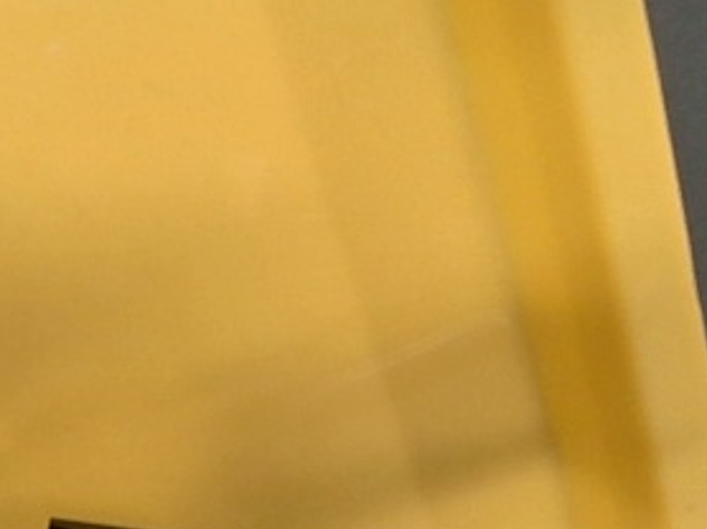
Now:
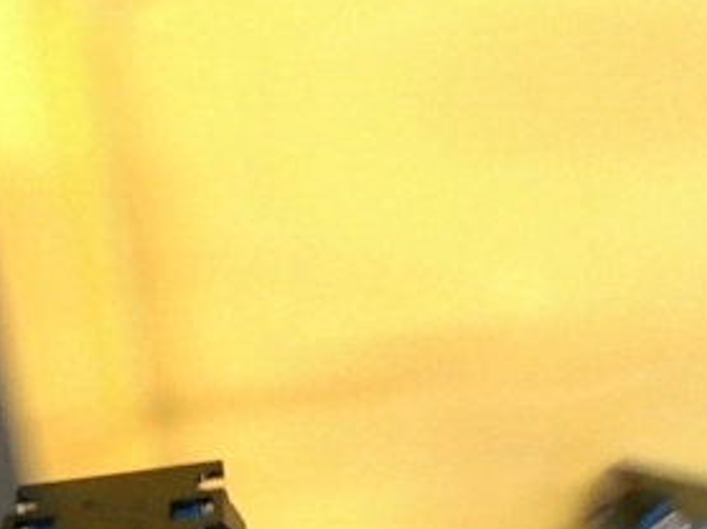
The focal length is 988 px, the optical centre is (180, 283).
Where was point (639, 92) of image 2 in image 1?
out of view
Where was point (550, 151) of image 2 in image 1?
out of view
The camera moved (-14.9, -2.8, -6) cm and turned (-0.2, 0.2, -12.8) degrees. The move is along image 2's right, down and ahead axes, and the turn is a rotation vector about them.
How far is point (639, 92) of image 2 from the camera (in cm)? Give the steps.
Match in image 1: out of view, so can't triangulate
Depth by eye ≈ 22.8 cm
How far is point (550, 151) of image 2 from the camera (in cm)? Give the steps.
Match in image 1: out of view, so can't triangulate
Depth by eye ≈ 23.2 cm
